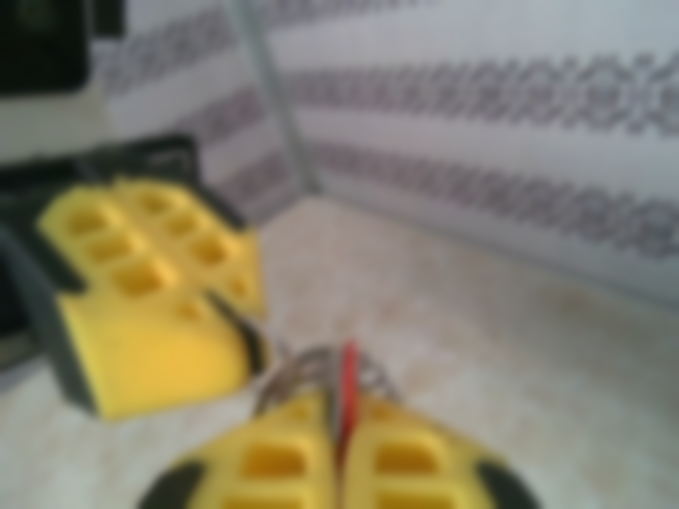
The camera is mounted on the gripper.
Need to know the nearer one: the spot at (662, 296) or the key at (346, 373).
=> The key at (346, 373)
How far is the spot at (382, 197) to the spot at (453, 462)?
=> 0.704 m
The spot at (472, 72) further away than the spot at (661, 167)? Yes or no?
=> Yes
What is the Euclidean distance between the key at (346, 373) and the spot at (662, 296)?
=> 0.499 m
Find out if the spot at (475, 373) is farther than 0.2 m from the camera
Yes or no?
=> Yes
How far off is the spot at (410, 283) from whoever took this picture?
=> 0.562 m
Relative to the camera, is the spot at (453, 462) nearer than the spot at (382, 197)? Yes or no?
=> Yes
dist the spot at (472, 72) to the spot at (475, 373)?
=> 0.332 m
